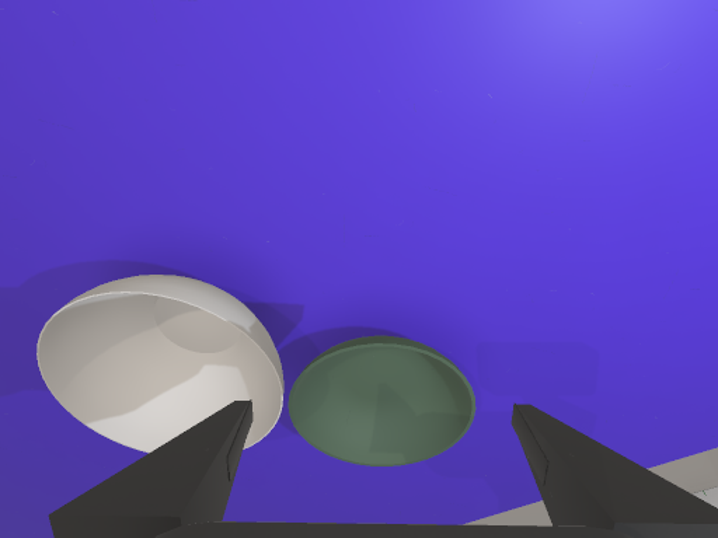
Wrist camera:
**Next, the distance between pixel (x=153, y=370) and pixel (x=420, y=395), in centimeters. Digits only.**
23

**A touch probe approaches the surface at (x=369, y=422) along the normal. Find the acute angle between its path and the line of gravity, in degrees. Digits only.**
37

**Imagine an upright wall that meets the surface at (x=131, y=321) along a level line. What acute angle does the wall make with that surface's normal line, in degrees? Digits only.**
43

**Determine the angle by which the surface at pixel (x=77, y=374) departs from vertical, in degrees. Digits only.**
21

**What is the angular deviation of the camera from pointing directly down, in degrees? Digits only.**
33

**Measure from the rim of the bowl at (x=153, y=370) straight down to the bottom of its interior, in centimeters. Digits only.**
7

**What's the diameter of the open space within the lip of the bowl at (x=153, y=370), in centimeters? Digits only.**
16

